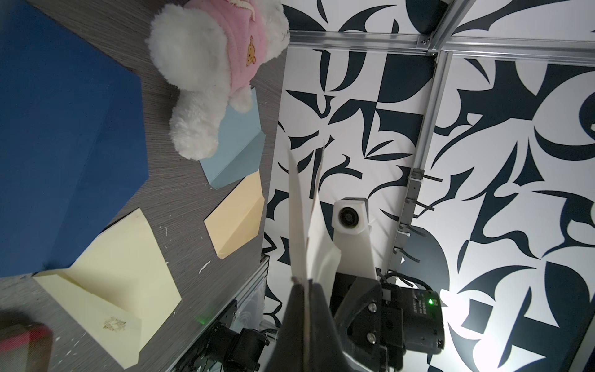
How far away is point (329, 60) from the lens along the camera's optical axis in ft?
2.157

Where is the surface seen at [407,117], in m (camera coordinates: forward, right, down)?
(0.613, 0.306, -0.168)

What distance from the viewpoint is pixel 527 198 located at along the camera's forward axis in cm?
55.3

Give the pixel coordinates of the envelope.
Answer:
(298,210)

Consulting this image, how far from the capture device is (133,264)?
301 mm

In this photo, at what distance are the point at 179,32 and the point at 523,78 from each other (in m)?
0.763

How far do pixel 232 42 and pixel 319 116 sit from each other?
439 millimetres

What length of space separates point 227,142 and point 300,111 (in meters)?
0.330

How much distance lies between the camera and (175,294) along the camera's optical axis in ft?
1.285

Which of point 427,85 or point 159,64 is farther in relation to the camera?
point 427,85

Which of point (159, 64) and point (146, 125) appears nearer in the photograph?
point (159, 64)

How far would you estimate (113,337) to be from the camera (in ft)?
0.930

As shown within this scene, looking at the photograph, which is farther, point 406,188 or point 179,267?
point 406,188

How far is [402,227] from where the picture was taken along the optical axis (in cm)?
62.5

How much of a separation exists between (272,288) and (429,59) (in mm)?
903

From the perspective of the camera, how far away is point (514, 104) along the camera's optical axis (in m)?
0.539

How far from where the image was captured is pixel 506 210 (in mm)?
569

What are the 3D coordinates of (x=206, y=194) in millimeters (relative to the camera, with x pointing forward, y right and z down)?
(420, -195, 29)
